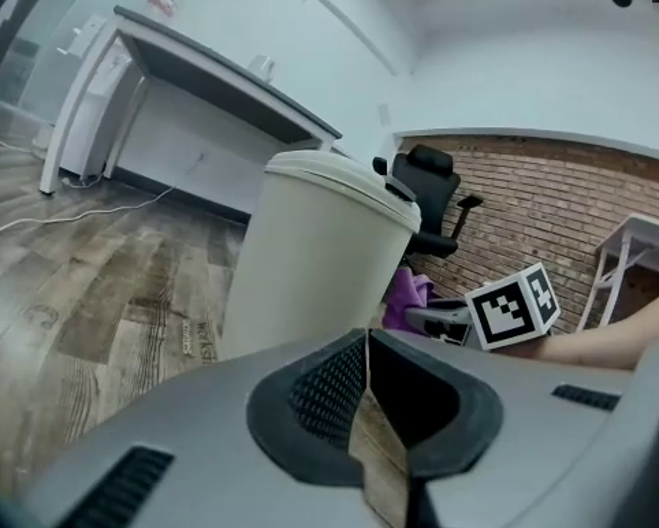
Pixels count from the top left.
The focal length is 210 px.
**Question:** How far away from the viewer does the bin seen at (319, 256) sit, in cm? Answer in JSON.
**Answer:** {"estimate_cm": 23.3}

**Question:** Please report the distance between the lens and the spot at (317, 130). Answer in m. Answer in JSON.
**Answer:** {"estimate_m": 0.875}

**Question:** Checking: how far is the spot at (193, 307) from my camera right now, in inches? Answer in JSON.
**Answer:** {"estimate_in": 19.3}

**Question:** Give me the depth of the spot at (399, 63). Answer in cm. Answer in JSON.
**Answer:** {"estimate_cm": 154.9}

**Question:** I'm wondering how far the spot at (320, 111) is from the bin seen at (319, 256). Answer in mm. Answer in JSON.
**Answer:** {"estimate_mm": 1768}

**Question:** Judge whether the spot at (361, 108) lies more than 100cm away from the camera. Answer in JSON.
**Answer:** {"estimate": true}

